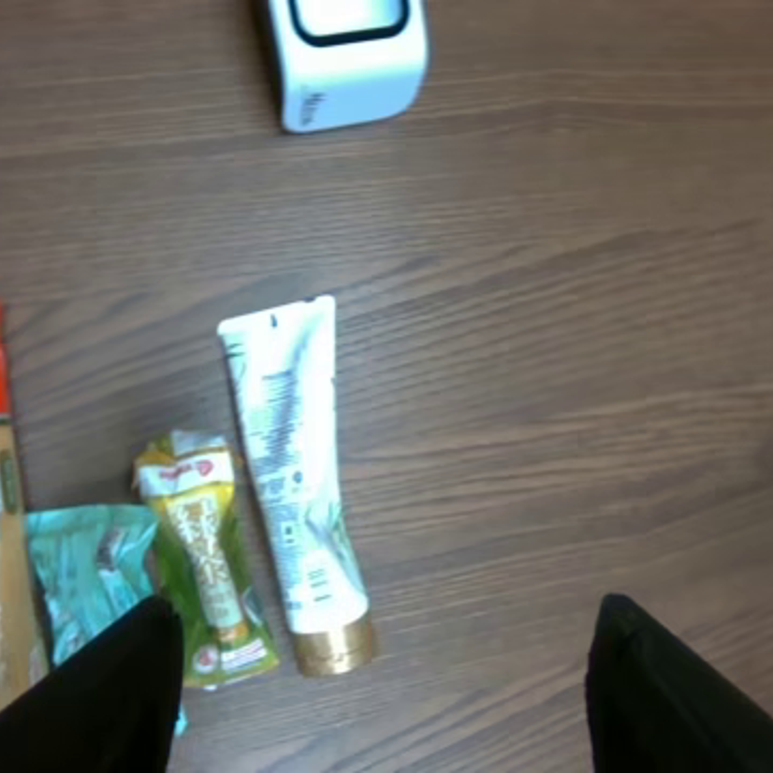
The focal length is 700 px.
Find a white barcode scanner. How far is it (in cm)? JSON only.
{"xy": [351, 46], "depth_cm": 40.0}
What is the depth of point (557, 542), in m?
0.471
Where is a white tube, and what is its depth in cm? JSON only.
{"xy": [278, 342], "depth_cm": 41.5}
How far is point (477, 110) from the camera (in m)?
0.487
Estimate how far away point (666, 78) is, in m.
0.526
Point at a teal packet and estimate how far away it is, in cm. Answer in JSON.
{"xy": [86, 540], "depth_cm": 36.9}
